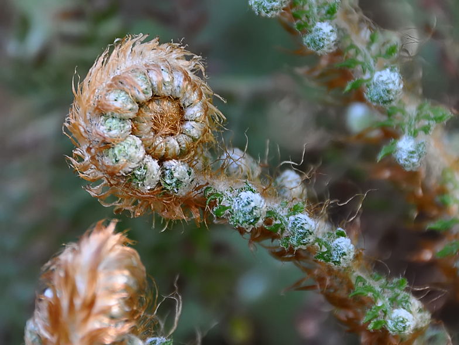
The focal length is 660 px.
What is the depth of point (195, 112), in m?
0.094
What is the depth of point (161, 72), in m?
0.092
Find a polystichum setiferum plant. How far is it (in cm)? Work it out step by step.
Pixel: (185, 182)
Edge pixels: (85, 79), (419, 331)
Apparent size = √((419 - 85)² + (331 - 79)²) = 418 px
Physical size ≈ 6.0 cm
Depth = focal length × physical size / apparent size = 660 × 6.0 / 418 = 9.5 cm
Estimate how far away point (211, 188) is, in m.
0.096
